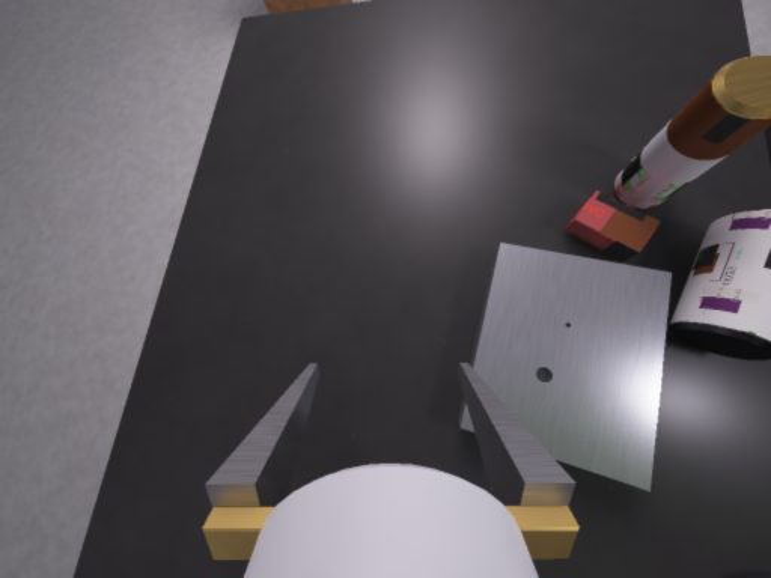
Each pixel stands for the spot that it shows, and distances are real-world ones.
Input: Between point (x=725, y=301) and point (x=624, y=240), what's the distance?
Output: Approximately 9 centimetres.
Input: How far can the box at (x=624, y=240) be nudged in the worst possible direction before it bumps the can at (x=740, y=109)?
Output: Approximately 2 centimetres.
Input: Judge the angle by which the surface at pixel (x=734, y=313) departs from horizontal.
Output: Approximately 29°.
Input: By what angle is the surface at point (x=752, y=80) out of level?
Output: Approximately 0°.
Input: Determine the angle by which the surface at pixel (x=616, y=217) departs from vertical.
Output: Approximately 90°.
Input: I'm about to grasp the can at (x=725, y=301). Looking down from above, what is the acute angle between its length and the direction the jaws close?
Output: Approximately 61°.
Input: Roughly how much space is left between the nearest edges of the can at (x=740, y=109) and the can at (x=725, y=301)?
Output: Approximately 4 centimetres.
